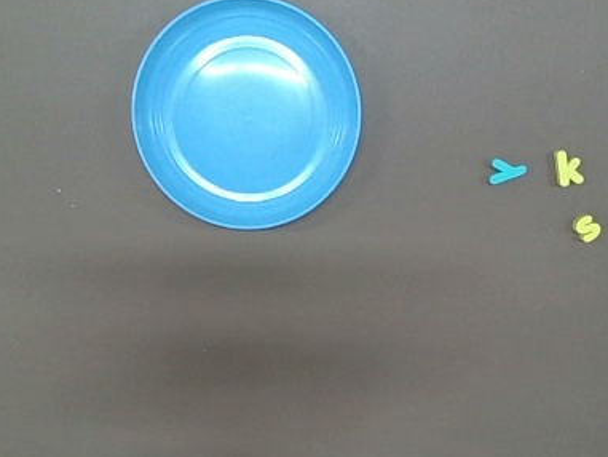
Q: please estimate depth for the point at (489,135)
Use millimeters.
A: 573
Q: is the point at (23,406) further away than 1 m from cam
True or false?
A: false
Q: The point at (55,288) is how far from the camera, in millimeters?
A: 584
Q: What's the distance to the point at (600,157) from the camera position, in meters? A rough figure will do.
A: 0.58
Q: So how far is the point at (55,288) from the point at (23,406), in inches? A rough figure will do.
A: 5
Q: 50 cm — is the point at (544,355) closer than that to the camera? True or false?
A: false
